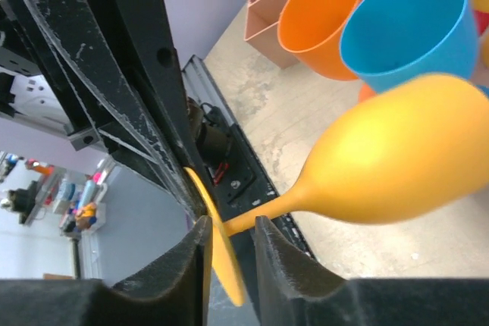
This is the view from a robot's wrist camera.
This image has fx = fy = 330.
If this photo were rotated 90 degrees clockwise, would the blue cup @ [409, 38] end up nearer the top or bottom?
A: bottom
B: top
A
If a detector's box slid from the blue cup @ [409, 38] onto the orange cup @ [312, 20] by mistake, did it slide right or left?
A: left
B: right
A
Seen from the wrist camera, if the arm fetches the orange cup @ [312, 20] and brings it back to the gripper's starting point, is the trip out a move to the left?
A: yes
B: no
B
